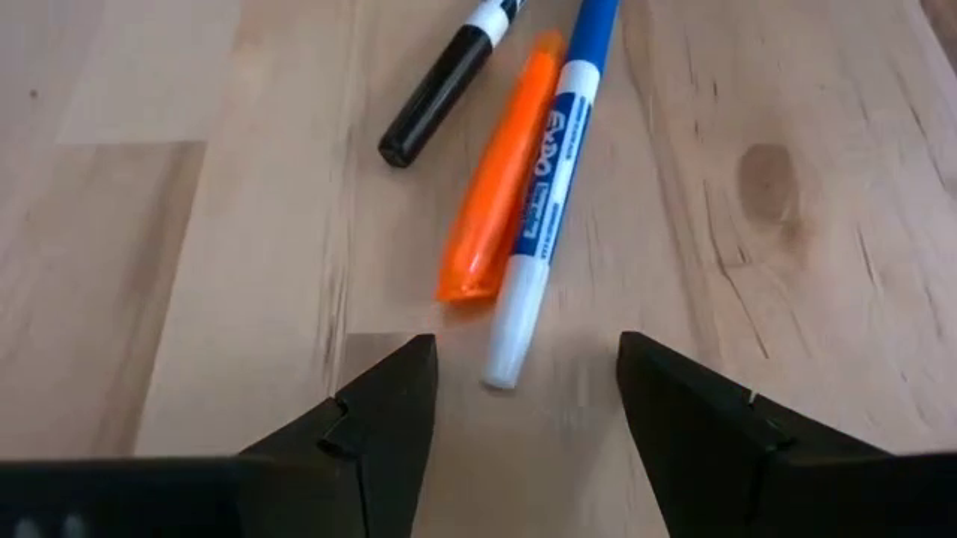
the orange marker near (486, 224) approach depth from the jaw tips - 1.6 cm.
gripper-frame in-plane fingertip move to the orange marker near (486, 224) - Left by 1.1 cm / up by 2.4 cm.
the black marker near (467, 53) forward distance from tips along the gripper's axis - 5.2 cm.
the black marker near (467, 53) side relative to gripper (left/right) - Left.
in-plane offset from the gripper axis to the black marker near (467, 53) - Left by 1.7 cm / up by 6.4 cm.
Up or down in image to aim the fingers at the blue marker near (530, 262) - Up.
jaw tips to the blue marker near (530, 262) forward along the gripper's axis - 1.0 cm.
